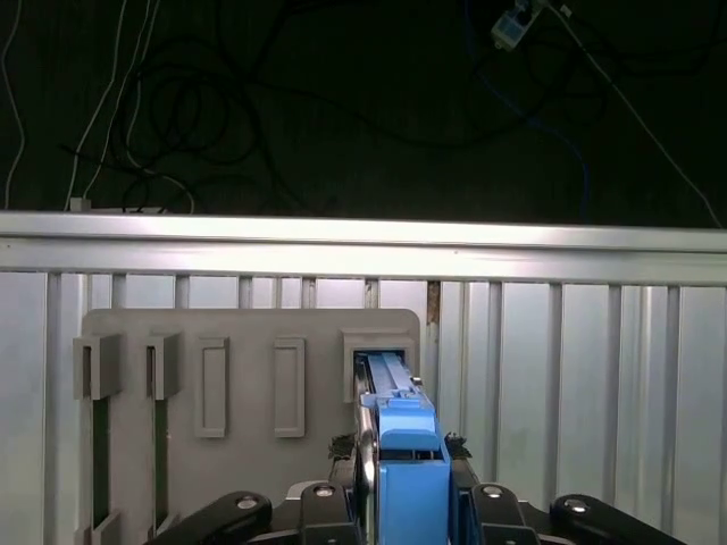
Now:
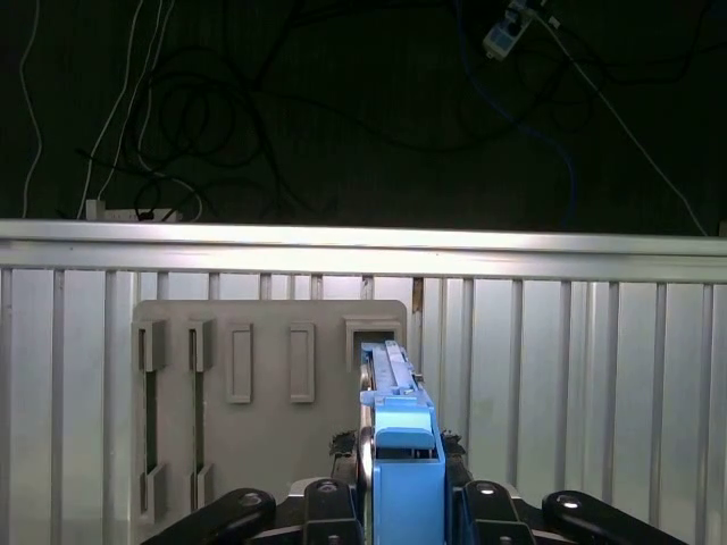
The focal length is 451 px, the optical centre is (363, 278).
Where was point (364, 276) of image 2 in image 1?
[367, 279]
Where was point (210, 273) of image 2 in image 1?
[178, 275]
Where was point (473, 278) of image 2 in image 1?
[500, 282]
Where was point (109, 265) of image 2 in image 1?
[52, 265]
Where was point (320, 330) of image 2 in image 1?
[312, 347]
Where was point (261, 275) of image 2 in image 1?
[241, 278]
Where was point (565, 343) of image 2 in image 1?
[613, 361]
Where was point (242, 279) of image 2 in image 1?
[217, 283]
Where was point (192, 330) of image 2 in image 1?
[151, 348]
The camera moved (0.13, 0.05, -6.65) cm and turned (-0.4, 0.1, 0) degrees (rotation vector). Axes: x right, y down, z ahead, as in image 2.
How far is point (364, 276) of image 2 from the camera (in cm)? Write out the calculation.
In image 1: (367, 279)
Lens distortion: small
With the camera's turn undone = (367, 279) rotated by (0.4, -0.1, 0) degrees = (366, 276)
Parallax in x = 366 − 364 = 2 px, too small to triangulate
Depth ≈ 35.2 cm
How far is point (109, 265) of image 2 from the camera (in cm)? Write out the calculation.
In image 1: (52, 265)
Lens distortion: small
With the camera's turn undone = (52, 265) rotated by (0.4, -0.1, 0) degrees = (51, 262)
Parallax in x = 51 − 109 = -58 px
Pixels from centre = 51 − 363 = -312 px
Depth = (focal length × move right − pixels from centre × move ahead) / parallax = (451 × 0.13 − (-312) × (-6.65)) / (-58) = (58.63 − 2074.8) / (-58) = -2016.17 / (-58) = 34.8 cm
